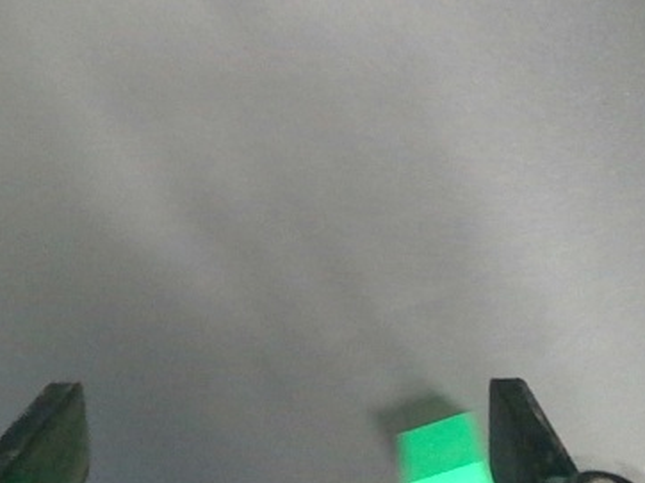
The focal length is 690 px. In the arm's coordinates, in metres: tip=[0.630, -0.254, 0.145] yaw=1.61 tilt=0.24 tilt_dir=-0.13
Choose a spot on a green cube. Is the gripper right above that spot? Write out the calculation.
Green cube: at (451, 480)
Going straight down, the gripper lands at: (321, 205)
Gap right in the picture ≈ 0.056 m
Gap up in the picture ≈ -0.121 m
Picture right, in the arm's axes = (cos(yaw), sin(yaw)) = (cos(1.61), sin(1.61)) = (-0.039, 0.999)
Picture up, in the arm's axes = (-sin(yaw), cos(yaw)) = (-0.999, -0.039)
Move = gap right × picture right + gap up × picture up = 0.056 × (-0.039, 0.999) + (-0.121) × (-0.999, -0.039) = (0.119, 0.061) m
Goal = tip + move = (0.630, -0.254) + (0.119, 0.061) = (0.749, -0.193) m
Distance to move = √(0.119² + 0.061²) = 0.134 m
Lined up (within 0.02 m)? 0.134 ≥ 0.02, so no
